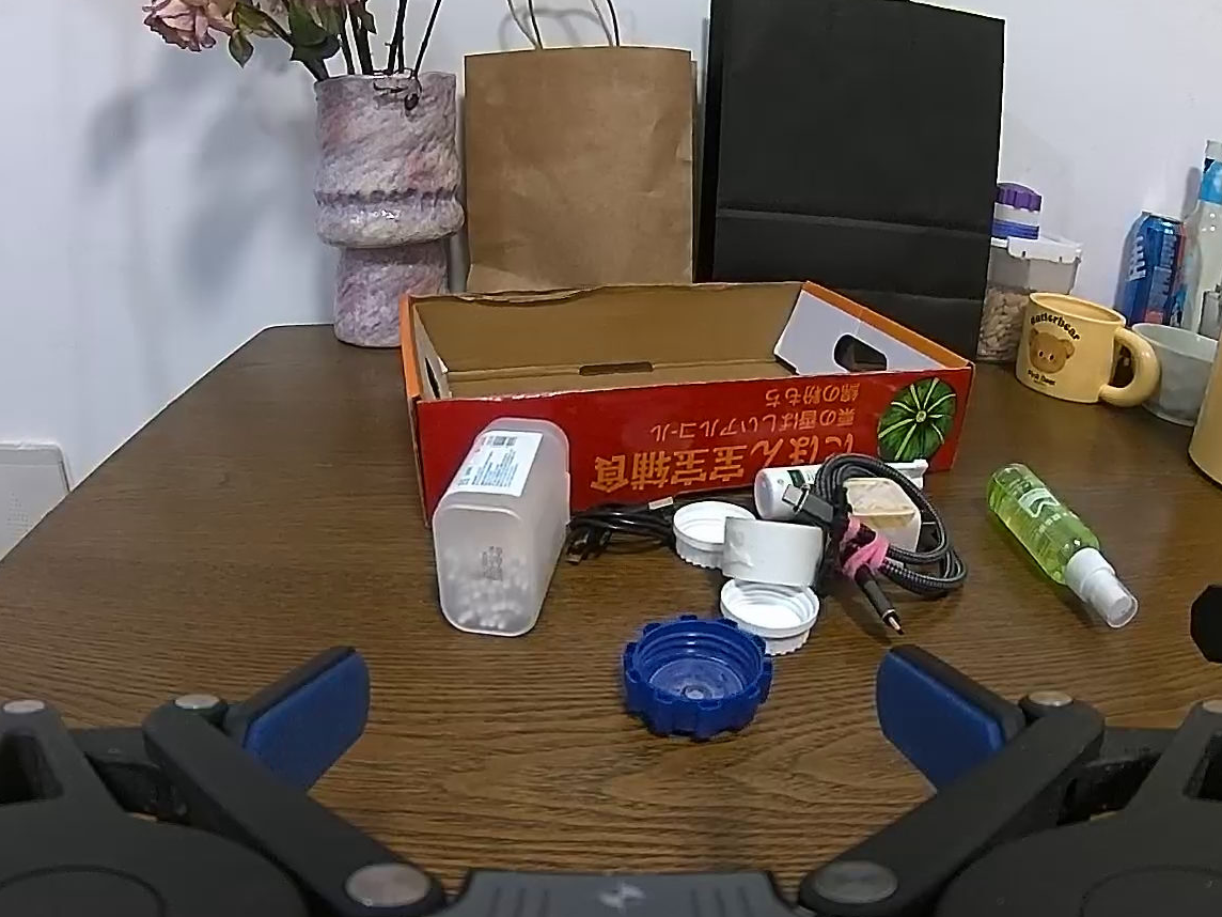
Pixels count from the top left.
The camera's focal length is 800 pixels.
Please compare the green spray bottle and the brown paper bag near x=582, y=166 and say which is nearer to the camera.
the green spray bottle
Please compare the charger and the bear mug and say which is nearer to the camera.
the charger
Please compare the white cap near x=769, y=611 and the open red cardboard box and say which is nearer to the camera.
the white cap
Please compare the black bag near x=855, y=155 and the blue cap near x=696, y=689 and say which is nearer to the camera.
the blue cap
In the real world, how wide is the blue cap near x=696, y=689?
53 millimeters
